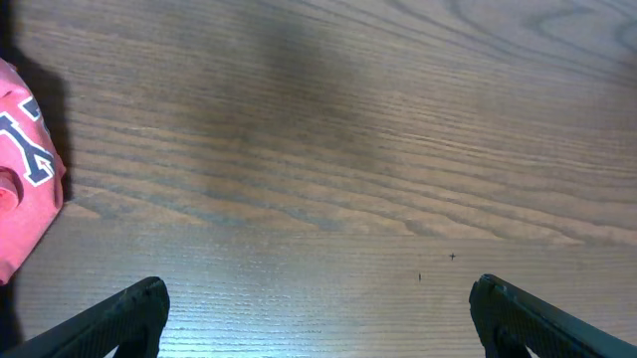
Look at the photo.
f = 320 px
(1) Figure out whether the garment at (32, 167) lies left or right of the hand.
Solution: left
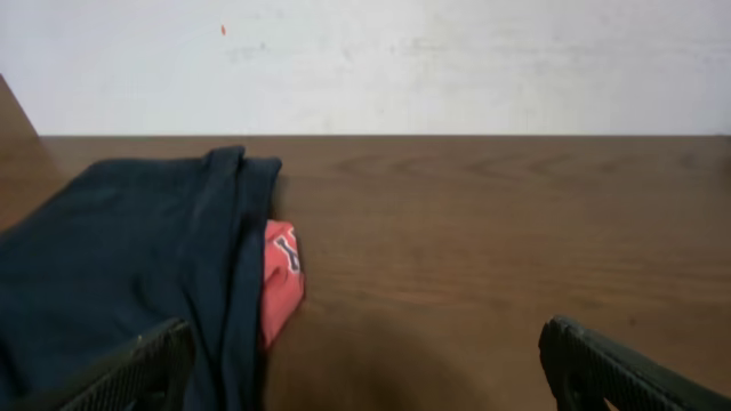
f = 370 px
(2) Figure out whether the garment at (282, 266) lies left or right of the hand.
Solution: left
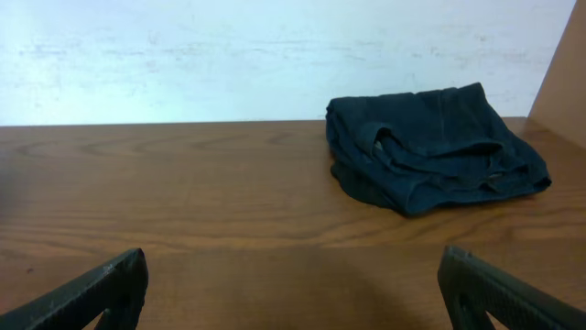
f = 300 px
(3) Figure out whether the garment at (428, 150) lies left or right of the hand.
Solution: right
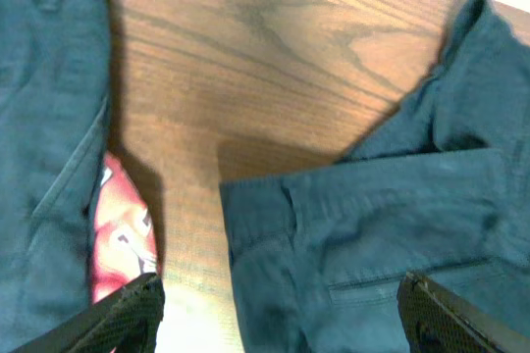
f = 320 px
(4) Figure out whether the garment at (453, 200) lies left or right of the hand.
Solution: right
